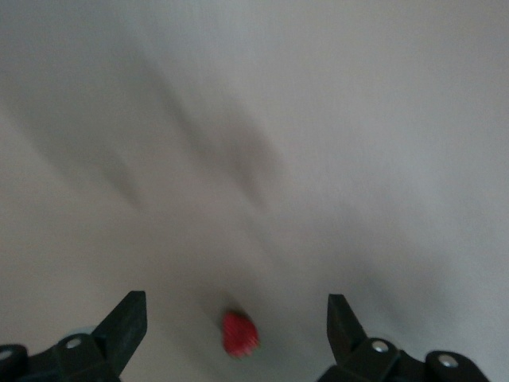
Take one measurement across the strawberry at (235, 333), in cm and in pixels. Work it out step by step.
True span ≈ 3.2 cm
Edges: (221, 333), (258, 333)
Span in the image = 258 - 221 = 37 px
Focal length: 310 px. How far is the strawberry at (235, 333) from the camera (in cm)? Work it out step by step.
Depth = focal length · true span / span in the image = 310 · 3.2 / 37 = 26.8 cm
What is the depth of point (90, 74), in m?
0.212
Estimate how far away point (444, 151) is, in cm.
23.2
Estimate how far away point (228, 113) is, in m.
0.221
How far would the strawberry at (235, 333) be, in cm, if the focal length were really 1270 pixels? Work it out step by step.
Depth = focal length · true span / span in the image = 1270 · 3.2 / 37 = 109.8 cm
